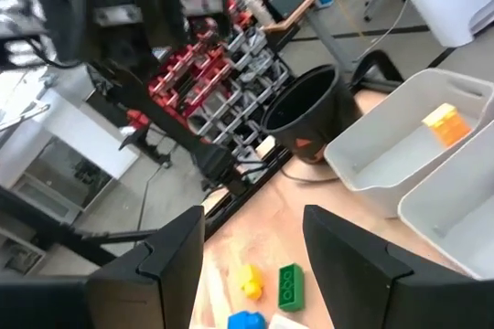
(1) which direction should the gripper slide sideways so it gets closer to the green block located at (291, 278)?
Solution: Right.
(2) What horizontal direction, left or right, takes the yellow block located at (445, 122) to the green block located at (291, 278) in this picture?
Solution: Left.
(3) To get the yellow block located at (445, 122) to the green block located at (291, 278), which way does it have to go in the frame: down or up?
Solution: Down.
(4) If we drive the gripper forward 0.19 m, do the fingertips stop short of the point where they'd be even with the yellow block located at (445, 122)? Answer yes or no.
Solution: Yes.
